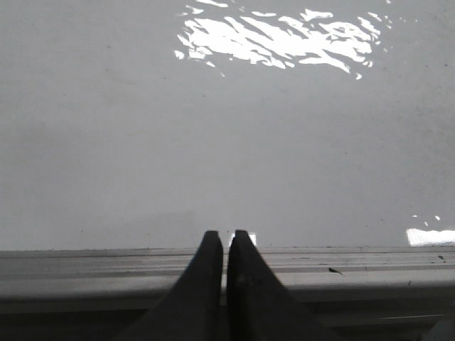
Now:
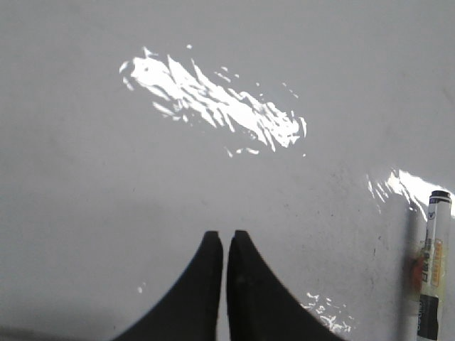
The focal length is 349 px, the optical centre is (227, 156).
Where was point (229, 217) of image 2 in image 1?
[317, 96]
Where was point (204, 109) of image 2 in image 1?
out of view
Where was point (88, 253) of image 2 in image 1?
[180, 167]
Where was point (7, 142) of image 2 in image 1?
[67, 75]
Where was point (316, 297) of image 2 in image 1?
[450, 162]
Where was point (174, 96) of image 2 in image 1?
out of view
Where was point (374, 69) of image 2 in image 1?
out of view
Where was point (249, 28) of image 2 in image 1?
out of view
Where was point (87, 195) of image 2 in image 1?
[159, 109]
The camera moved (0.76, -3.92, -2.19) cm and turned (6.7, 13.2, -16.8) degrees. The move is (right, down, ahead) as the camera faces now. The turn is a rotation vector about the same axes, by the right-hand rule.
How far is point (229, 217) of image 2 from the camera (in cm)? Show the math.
Match in image 1: (317, 96)
Lens distortion: small
Without the rotation = (317, 96) rotated by (-6.7, -13.2, 16.8) degrees = (242, 154)
Disparity in y = 154 - 217 = -63 px
Pixels from centre = 154 - 156 = -2 px
Depth = (focal length * move down - pixels from centre * move ahead) / disparity = (349 * (-3.92) - (-2) * (-2.19)) / (-63) = (-1368.08 - 4.38) / (-63) = -1372.46 / (-63) = 21.8 cm
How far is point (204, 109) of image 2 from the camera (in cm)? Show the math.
Match in image 1: out of view, so can't triangulate
Estimated depth ≈ 22.3 cm
